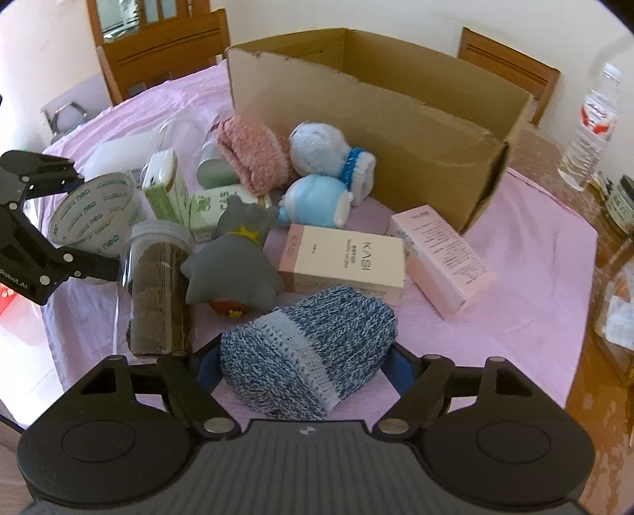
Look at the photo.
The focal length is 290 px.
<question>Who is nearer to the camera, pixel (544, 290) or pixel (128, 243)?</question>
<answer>Pixel (128, 243).</answer>
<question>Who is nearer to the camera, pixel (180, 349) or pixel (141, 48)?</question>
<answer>Pixel (180, 349).</answer>
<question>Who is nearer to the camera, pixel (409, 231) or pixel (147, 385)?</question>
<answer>Pixel (147, 385).</answer>
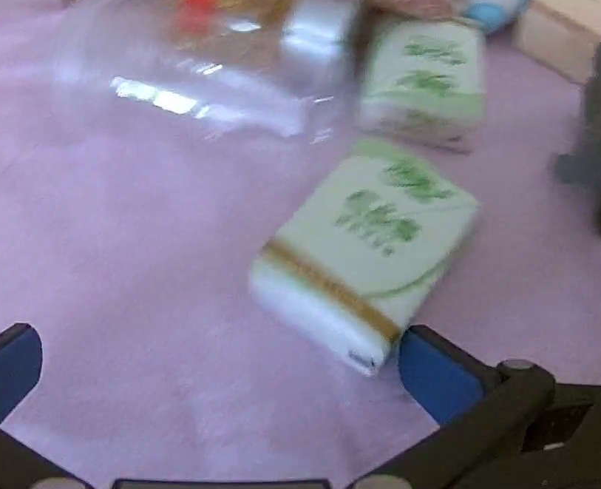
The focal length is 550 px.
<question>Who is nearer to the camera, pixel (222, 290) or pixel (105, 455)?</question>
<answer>Pixel (105, 455).</answer>
